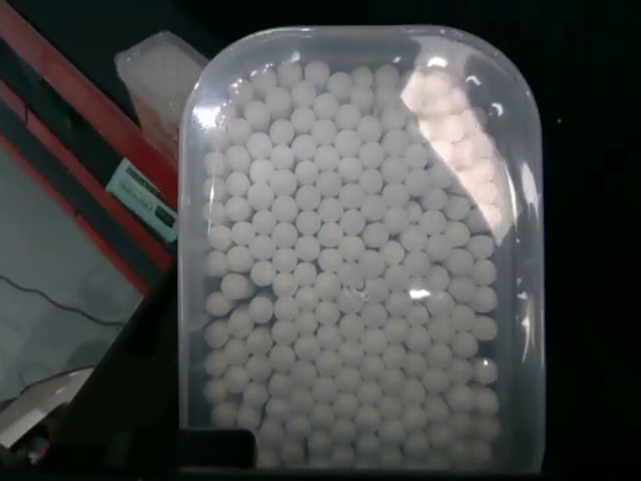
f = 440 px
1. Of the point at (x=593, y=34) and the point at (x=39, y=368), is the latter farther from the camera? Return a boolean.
True
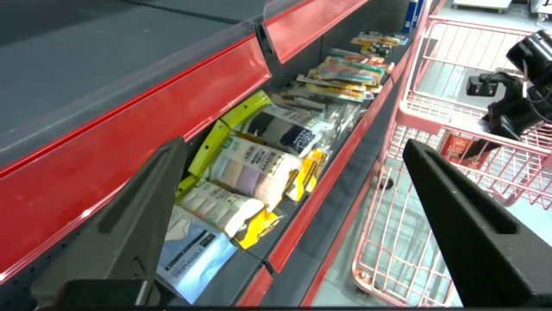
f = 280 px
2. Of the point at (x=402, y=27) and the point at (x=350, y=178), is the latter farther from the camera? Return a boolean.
False
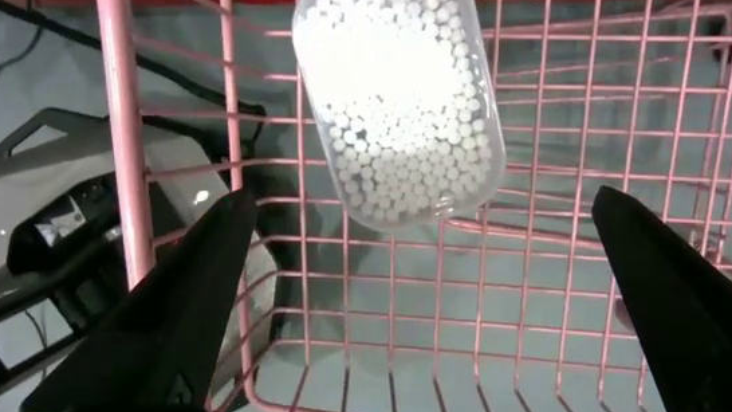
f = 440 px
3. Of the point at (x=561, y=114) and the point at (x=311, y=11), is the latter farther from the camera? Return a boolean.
False
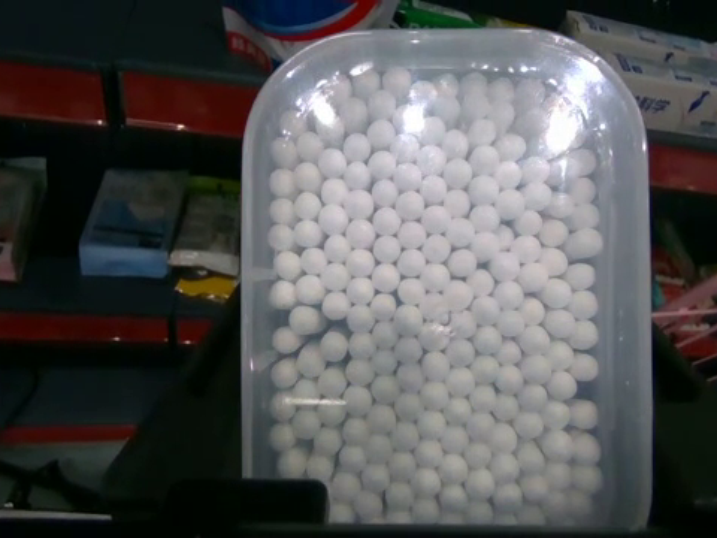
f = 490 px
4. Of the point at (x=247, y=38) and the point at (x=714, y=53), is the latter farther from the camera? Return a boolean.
True
